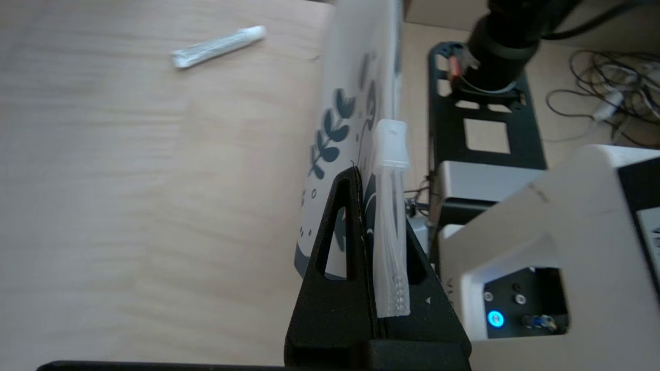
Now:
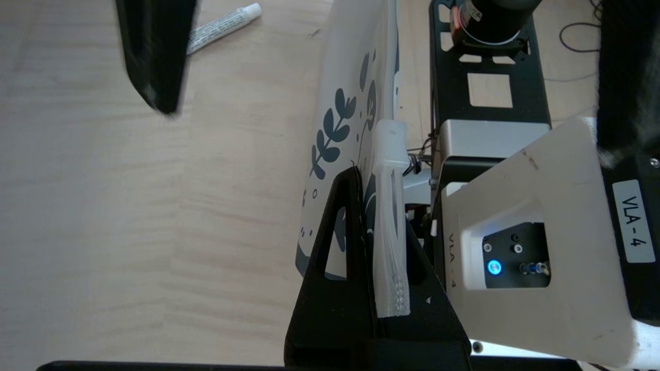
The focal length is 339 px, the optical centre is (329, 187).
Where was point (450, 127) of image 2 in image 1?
[449, 167]
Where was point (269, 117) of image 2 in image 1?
[263, 134]
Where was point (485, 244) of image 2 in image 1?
[486, 292]
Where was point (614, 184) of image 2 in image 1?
[641, 212]
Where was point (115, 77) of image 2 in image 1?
[104, 84]
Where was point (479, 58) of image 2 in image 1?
[476, 105]
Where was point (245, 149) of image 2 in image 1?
[234, 164]
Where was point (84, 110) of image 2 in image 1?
[65, 113]
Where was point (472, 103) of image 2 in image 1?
[469, 147]
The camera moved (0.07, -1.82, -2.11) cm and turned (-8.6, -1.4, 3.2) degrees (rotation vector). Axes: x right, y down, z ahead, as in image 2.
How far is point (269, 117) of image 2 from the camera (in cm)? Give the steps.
Same point in image 1: (263, 134)
Lens distortion: small
Without the rotation = (263, 134) rotated by (8.6, 1.4, -3.2) degrees = (265, 84)
Disparity in y = 84 - 117 = -33 px
Pixels from centre = 84 - 187 = -103 px
Depth = (focal length · move down - pixels from centre · move ahead) / disparity = (339 · (-1.82) - (-103) · (-2.11)) / (-33) = (-616.98 - 217.33) / (-33) = -834.31 / (-33) = 25.3 cm
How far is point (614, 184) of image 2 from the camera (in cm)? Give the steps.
Same point in image 1: (641, 212)
Lens distortion: small
Without the rotation = (641, 212) rotated by (8.6, 1.4, -3.2) degrees = (657, 143)
Disparity in x = 657 - 614 = 43 px
Pixels from centre = 657 - 329 = 328 px
Depth = (focal length · move right - pixels from centre · move ahead) / disparity = (339 · 0.07 - 328 · (-2.11)) / 43 = (23.73 - (-692.08)) / 43 = 715.81 / 43 = 16.6 cm
